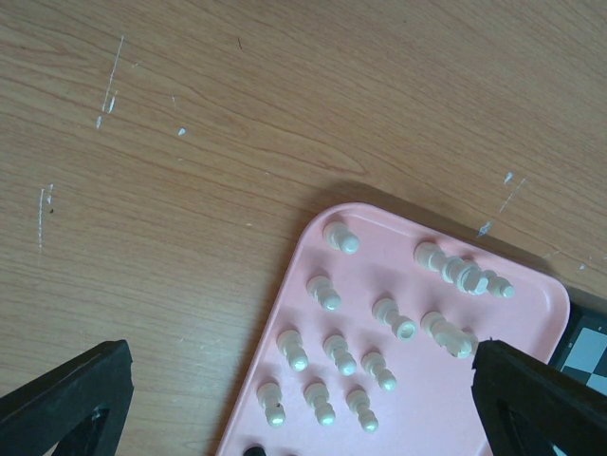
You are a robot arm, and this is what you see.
Moving straight along its axis, the tool tip reaches the level of the plain pink rounded tray at (446, 409) after 12.7 cm.
The sideways and vertical offset from the gripper's axis to the plain pink rounded tray at (446, 409) is 11.1 cm to the right and 17.2 cm down.
